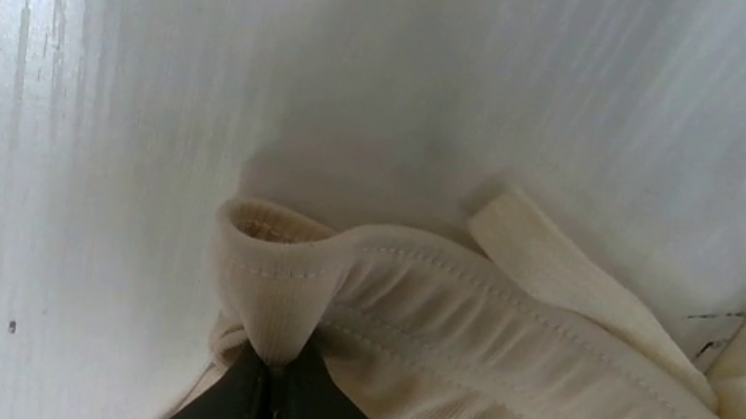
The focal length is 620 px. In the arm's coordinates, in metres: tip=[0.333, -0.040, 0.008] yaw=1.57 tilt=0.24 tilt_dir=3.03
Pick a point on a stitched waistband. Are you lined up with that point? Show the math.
Stitched waistband: pixel (500, 344)
Where the gripper would land: (285, 341)
Error right in the picture ≈ 0.051 m
Error up in the picture ≈ 0.003 m
Picture right, in the arm's axes = (cos(yaw), sin(yaw)) = (cos(1.57), sin(1.57)) = (0.001, 1.000)
Picture up, in the arm's axes = (-sin(yaw), cos(yaw)) = (-1.000, 0.001)
Move = error right × picture right + error up × picture up = 0.051 × (0.001, 1.000) + 0.003 × (-1.000, 0.001) = (-0.003, 0.051) m
Target = tip + move = (0.333, -0.040) + (-0.003, 0.051) = (0.330, 0.011) m
Length of the move = √((-0.003)² + 0.051²) = 0.051 m
Lined up (within 0.02 m)? 0.051 ≥ 0.02, so no
